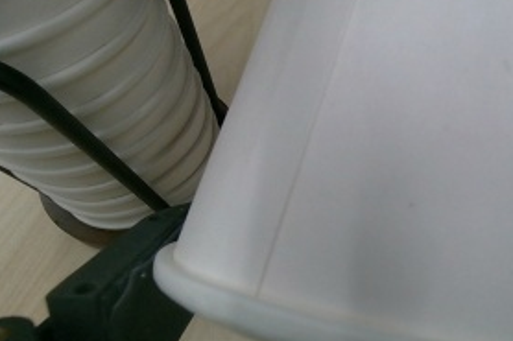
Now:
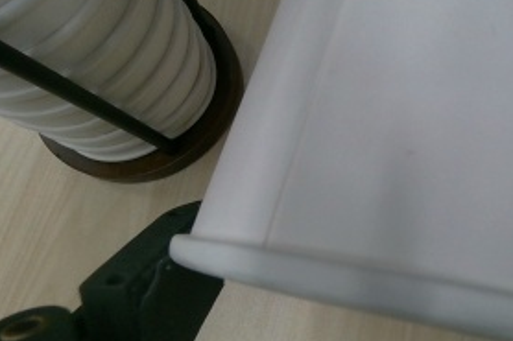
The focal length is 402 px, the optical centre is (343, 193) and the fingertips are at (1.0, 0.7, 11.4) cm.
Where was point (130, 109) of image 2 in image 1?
[142, 174]
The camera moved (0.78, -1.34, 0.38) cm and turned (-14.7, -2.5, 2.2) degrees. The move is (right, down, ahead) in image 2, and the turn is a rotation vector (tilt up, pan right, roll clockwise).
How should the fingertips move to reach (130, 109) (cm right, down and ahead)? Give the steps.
In image 1: (142, 174)
Lens distortion: small
Without the rotation = (142, 174) rotated by (14.7, 2.5, -2.2) degrees = (153, 76)
Disparity in y = 76 - 109 = -33 px
Pixels from centre = 76 - 193 = -117 px
Depth = (focal length * move down - pixels from centre * move ahead) / disparity = (402 * (-1.34) - (-117) * 0.38) / (-33) = (-538.68 - (-44.46)) / (-33) = -494.22 / (-33) = 15.0 cm
Right of the camera = (x - centre x) * depth / focal length = (130 - 343) * 15.0 / 402 = -7.9 cm
Down from the camera = (y - centre y) * depth / focal length = (109 - 193) * 15.0 / 402 = -3.1 cm
From the fingertips = (right, down, depth) - fingertips = (-7.9, -3.1, 15.0) - (1.0, 0.7, 11.4) = (-8.9, -3.8, 3.6) cm
Between the fingers? no
